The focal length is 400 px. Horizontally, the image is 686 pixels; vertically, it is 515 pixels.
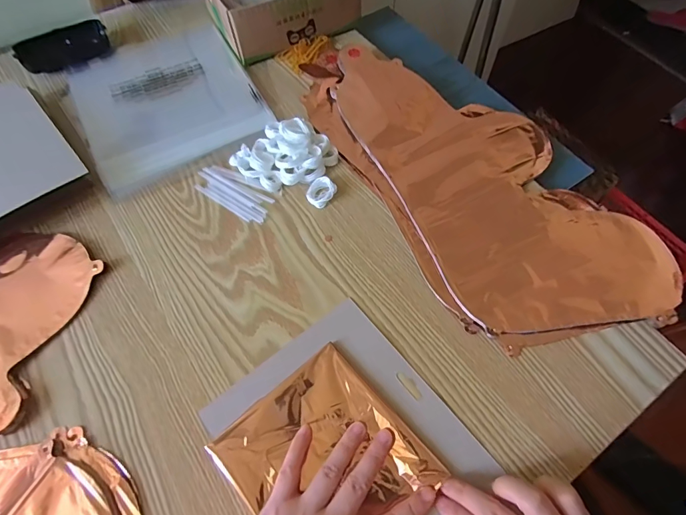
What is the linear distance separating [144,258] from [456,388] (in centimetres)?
32.4

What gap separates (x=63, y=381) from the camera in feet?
1.15

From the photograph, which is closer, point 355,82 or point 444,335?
point 444,335

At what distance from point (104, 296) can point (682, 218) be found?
6.489 feet

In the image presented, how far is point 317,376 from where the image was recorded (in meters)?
0.34

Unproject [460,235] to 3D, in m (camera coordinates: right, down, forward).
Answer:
(0.119, -0.022, 0.407)

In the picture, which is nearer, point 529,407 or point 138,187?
point 529,407

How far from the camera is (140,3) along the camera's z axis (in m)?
0.62

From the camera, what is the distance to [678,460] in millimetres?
672

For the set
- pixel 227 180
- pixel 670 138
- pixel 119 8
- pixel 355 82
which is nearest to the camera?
pixel 227 180

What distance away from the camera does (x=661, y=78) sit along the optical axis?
1.55m

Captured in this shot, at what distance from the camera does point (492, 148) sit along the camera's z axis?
454 mm

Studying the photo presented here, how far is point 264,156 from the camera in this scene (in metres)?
0.46

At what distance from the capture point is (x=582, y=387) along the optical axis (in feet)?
1.11

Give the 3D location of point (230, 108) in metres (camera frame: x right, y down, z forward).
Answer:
(-0.139, -0.185, 0.504)

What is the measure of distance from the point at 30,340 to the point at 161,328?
114mm

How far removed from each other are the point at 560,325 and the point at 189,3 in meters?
0.66

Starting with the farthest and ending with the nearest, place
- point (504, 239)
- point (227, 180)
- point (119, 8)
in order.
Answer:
point (119, 8)
point (227, 180)
point (504, 239)

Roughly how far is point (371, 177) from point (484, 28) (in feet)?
2.79

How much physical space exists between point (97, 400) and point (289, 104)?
1.248 feet

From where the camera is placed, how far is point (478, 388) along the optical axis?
34.1 centimetres

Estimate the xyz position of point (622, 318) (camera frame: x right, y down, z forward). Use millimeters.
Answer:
(257, 56, 366)

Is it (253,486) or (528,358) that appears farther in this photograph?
(528,358)
